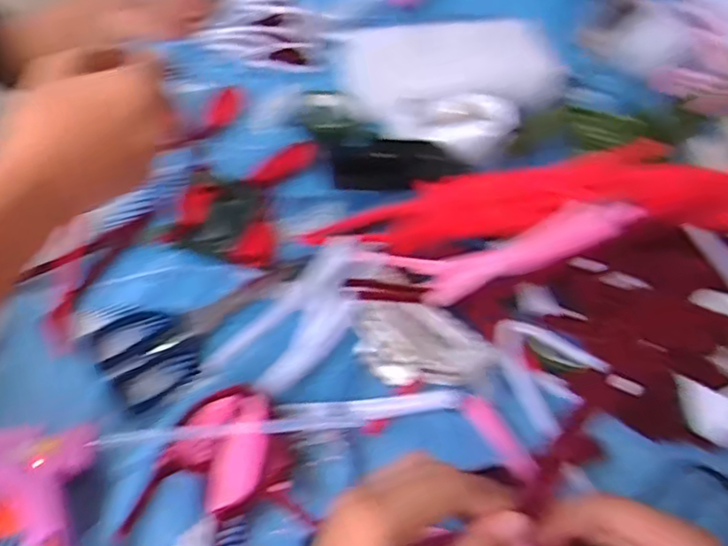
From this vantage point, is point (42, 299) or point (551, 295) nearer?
point (42, 299)

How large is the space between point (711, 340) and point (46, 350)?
452 millimetres

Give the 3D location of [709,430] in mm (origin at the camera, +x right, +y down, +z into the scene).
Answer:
(226, 105, 457)

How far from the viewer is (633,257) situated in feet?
1.603

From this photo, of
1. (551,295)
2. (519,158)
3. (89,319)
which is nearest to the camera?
(89,319)

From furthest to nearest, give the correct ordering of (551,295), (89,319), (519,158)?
(519,158), (551,295), (89,319)

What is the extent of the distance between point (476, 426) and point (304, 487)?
12.4cm

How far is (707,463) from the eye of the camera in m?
0.450

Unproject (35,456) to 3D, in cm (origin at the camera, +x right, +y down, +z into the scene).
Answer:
(-20.1, 11.3, 36.6)

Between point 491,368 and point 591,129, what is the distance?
0.840 ft

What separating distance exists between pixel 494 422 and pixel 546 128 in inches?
11.22

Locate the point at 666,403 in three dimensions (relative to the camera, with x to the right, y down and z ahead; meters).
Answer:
(0.202, 0.089, 0.463)

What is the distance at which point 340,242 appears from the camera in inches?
19.89

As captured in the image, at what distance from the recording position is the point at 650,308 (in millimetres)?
463

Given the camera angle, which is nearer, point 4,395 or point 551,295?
point 4,395

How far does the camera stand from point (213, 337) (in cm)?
45.8

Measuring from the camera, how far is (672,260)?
48.6cm

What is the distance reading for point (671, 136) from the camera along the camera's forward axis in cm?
64.0

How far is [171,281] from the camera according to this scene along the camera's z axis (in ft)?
1.560

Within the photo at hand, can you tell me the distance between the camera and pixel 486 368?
45.4 cm

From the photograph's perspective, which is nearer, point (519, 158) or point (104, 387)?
point (104, 387)

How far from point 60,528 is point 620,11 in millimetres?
720

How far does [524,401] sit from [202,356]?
0.744ft
